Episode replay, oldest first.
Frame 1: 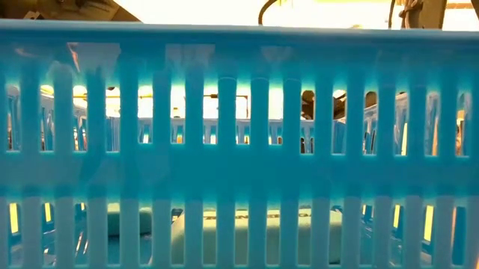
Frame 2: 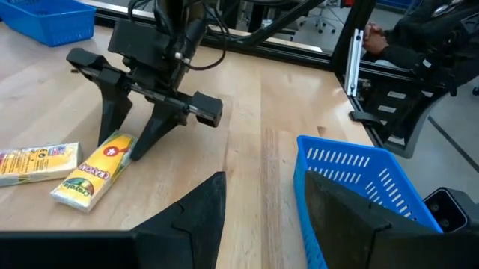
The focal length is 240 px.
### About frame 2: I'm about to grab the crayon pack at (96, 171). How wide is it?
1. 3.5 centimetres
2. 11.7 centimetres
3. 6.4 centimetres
1.

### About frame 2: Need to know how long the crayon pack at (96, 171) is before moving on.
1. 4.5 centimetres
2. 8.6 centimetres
2.

